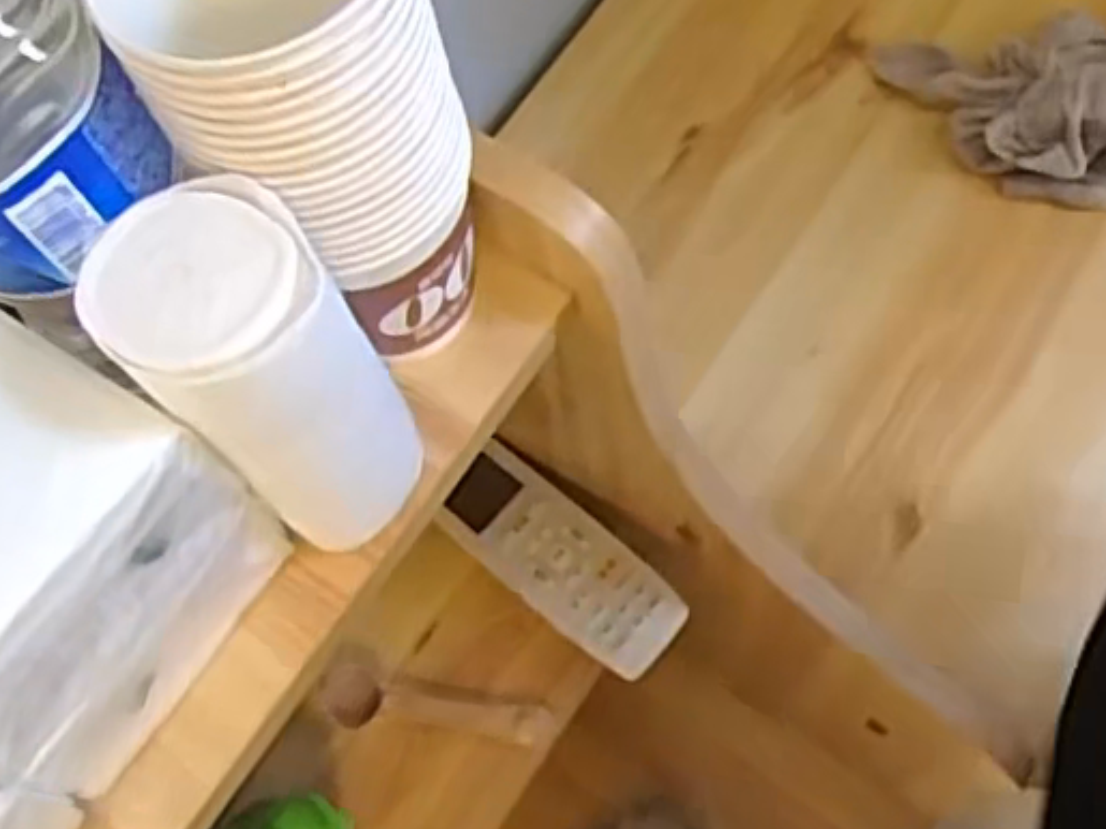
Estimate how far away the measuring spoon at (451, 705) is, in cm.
58.6
